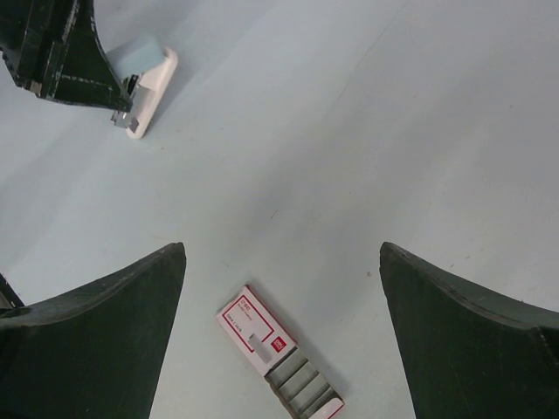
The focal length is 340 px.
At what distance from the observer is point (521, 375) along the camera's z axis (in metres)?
0.06

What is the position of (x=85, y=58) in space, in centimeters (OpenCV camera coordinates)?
(-16.0, -11.9, 27.9)

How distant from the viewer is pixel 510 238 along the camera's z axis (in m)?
0.29

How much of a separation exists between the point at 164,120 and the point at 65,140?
0.13m

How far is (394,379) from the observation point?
0.878 feet

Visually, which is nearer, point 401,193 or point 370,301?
point 370,301

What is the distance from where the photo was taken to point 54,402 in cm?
7.0

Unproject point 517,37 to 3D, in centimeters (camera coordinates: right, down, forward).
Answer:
(24.2, -17.2, 35.1)

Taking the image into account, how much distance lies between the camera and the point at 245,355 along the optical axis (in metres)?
0.29

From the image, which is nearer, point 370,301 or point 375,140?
point 370,301

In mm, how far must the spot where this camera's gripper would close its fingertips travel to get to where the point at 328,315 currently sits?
168

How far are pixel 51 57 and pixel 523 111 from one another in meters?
0.41

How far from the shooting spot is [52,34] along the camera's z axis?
26.2 cm

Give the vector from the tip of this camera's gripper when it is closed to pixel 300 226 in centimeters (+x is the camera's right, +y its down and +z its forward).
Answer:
(1.9, 0.2, 17.3)

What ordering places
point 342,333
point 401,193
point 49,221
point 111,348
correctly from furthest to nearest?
1. point 49,221
2. point 401,193
3. point 342,333
4. point 111,348

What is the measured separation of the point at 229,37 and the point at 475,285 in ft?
1.33

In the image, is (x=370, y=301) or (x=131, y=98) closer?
(x=370, y=301)

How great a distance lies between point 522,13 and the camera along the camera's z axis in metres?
0.36

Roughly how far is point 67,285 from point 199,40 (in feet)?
1.03

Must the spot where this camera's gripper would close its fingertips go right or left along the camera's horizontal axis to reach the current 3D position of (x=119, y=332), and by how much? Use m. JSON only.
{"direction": "left", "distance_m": 0.042}

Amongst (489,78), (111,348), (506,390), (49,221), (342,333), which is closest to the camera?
(506,390)

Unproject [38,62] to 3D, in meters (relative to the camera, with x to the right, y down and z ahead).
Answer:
(-0.189, -0.111, 0.267)

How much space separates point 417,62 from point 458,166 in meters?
0.12

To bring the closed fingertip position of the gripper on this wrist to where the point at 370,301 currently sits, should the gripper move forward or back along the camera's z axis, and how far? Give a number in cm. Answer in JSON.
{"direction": "forward", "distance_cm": 14.1}

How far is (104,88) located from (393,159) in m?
0.27

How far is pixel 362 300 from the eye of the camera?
0.957 ft

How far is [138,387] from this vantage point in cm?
10.3
